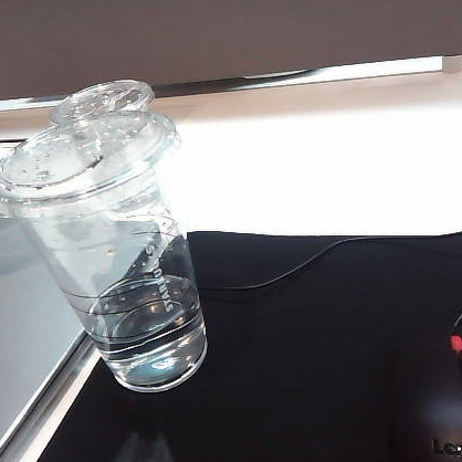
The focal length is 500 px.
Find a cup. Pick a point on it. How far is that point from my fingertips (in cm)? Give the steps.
Where the fingertips would meet: pixel (149, 457), depth ~ 9.6 cm
Cup: pixel (81, 185), depth ~ 21.6 cm
Forward = object depth - fingertip depth = 21.6 - 9.6 = 12.0 cm
Right of the fingertips ~ -4.0 cm
Down from the fingertips ~ -7.0 cm
Distance = sqrt(forward**2 + right**2 + down**2) = sqrt(12.0**2 + (-4.0)**2 + (-7.0)**2) = 14.5 cm
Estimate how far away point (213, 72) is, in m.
0.70
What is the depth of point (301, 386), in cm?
28.4
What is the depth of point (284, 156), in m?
0.53
